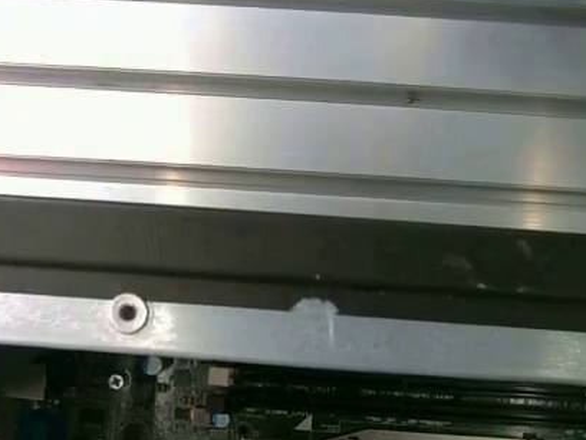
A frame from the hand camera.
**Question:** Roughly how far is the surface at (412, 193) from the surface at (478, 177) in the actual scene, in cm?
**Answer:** 2.9

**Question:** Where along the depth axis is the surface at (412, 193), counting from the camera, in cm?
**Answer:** 25.0

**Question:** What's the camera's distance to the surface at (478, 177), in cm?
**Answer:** 24.7

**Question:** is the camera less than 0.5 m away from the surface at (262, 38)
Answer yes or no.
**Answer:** Yes

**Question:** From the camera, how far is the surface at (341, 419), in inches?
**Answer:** 8.3

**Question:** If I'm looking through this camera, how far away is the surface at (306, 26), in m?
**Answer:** 0.253

